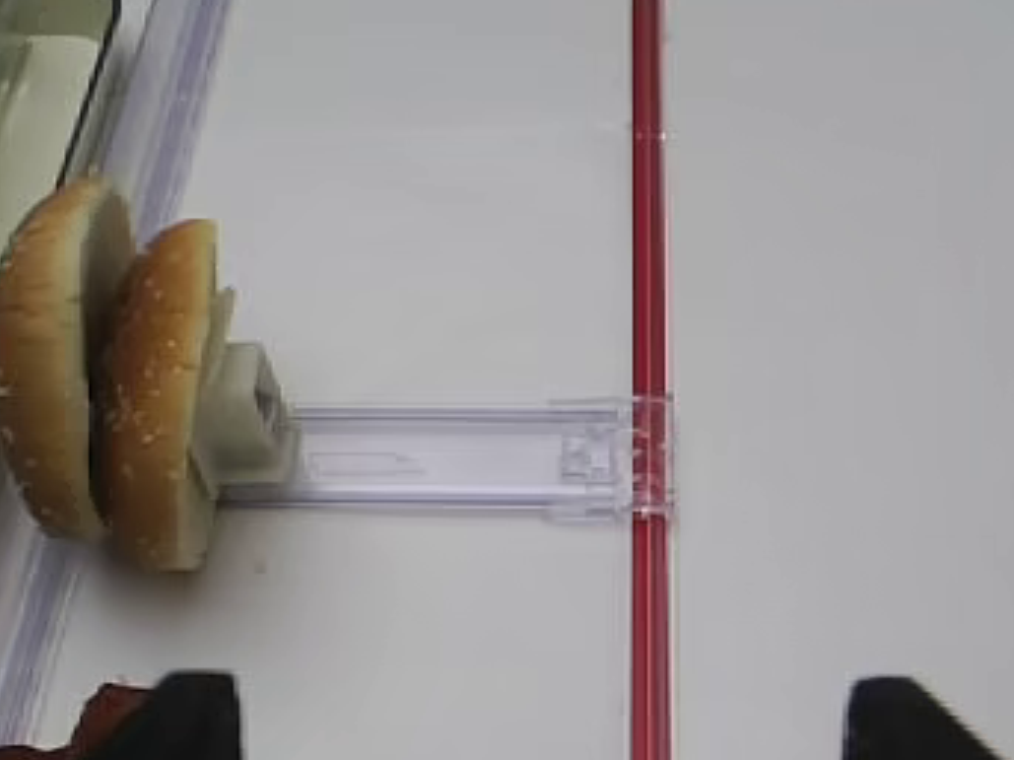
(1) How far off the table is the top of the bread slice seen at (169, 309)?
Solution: 3.2 inches.
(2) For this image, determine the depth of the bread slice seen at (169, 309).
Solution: 13.7 inches.
